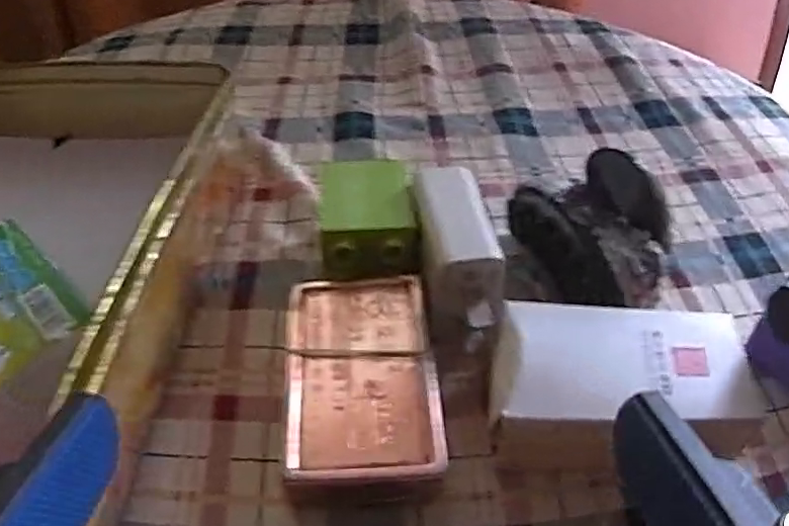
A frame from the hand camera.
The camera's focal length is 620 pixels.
The direction from the gold tin tray at 80,99 to the copper-coloured case at 361,378 in the image: down or up?
Answer: down
camera-relative depth of the copper-coloured case at 361,378 versus the gold tin tray at 80,99: closer or farther?
Answer: closer
Which side of the copper-coloured case at 361,378 is the gold tin tray at 80,99 on in the image, left or right?
Answer: left
